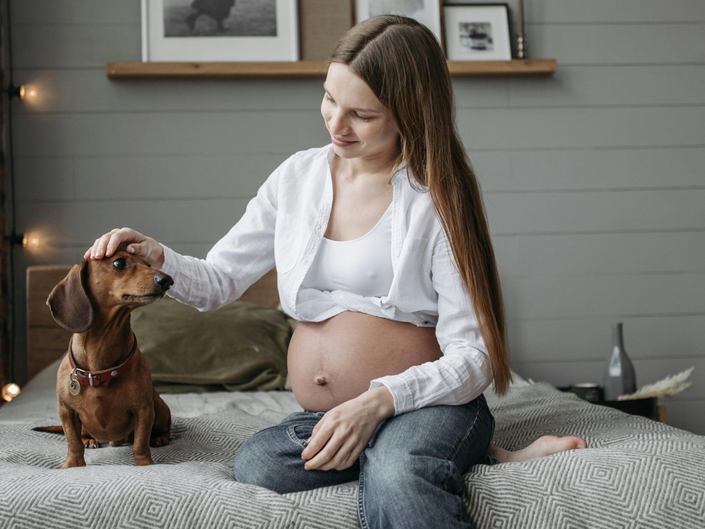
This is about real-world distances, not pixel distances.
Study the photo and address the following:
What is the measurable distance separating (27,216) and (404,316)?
1.97 meters

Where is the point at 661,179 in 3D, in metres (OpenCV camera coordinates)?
(1.23, -0.34, 3.09)

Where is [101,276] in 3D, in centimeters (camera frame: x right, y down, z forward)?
(-42, 2, 129)

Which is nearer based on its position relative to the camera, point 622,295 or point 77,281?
point 77,281

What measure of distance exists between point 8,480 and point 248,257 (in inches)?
24.6

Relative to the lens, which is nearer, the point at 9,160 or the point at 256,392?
the point at 256,392

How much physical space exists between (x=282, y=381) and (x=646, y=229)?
165 centimetres

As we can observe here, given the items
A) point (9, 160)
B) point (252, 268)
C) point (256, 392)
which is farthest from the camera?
point (9, 160)

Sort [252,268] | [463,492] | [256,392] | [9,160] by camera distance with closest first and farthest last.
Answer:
[463,492] → [252,268] → [256,392] → [9,160]

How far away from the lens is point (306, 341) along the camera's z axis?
148 cm

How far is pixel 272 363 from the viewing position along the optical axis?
238 centimetres

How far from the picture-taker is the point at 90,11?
9.52 feet

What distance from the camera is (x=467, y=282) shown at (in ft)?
4.52

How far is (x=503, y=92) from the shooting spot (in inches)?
120

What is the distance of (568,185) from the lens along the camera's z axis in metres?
3.06

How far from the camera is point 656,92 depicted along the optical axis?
3086 millimetres

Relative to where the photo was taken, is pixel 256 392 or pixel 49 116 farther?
pixel 49 116

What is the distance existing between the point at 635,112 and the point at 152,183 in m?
1.91

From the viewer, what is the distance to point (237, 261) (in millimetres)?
1584

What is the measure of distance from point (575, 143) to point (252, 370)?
1.60 metres

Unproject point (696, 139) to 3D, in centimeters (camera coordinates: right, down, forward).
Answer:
(138, -50, 310)

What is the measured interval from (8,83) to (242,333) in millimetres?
1348

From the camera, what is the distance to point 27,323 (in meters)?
2.82
